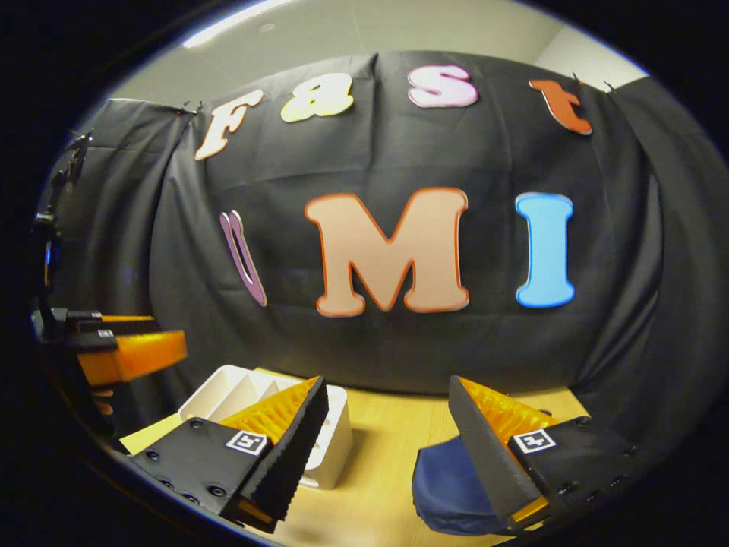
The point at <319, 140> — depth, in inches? 22.7 in
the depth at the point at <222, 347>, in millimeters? 824 mm
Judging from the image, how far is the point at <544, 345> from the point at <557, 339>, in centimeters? 3.8 cm
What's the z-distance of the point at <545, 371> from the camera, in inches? 18.7 in
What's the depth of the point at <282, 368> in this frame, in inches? 29.5 in
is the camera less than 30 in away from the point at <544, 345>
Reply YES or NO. YES
